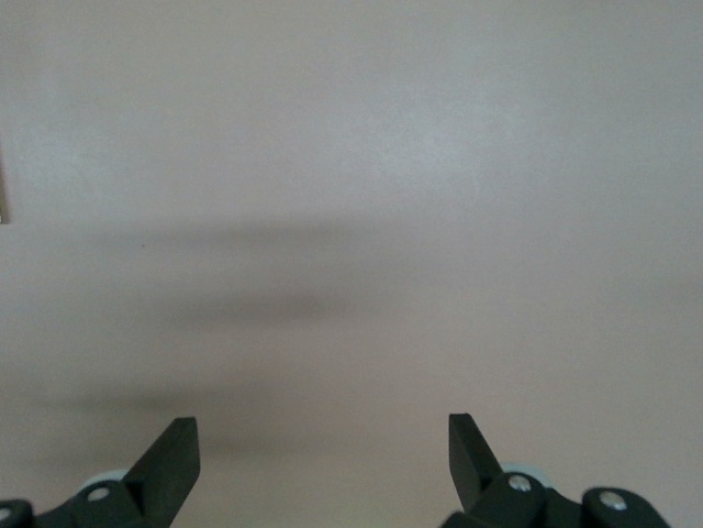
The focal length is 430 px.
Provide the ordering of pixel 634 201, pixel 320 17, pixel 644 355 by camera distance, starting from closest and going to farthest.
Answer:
pixel 320 17 < pixel 634 201 < pixel 644 355

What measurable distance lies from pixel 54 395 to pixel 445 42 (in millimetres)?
725

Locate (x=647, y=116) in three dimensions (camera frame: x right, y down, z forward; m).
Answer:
(0.366, -0.187, 0.525)

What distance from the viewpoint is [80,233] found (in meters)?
0.567

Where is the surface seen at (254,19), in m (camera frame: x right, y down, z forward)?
(-0.121, -0.298, 0.510)

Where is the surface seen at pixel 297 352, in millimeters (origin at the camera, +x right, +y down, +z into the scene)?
(-80, 122, 597)

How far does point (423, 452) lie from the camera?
0.626 m

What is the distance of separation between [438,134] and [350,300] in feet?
0.801

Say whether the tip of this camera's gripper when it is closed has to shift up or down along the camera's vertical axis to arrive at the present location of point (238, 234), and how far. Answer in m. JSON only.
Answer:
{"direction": "up", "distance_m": 0.101}

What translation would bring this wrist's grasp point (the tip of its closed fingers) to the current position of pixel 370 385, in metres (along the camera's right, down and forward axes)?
(0.034, 0.111, 0.442)

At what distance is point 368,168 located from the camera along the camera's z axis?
0.545 metres

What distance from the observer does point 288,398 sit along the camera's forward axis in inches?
24.09

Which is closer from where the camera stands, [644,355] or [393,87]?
[393,87]

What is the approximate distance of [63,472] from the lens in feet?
2.110

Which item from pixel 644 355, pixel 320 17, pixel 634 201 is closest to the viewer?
pixel 320 17

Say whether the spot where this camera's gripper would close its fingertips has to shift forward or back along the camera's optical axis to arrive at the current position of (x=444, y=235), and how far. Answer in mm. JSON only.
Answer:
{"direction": "forward", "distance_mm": 397}

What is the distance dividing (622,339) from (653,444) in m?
0.176

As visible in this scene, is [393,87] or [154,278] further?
[154,278]

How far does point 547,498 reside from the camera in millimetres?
100

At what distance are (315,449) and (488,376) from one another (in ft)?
0.898

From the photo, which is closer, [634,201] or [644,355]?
[634,201]

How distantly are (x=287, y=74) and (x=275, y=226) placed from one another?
0.189m

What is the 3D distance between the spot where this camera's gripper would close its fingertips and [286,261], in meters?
0.420

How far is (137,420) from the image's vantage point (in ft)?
2.046

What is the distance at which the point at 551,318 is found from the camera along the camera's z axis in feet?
1.906

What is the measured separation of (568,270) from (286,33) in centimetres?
47.1

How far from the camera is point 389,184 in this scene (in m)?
0.548
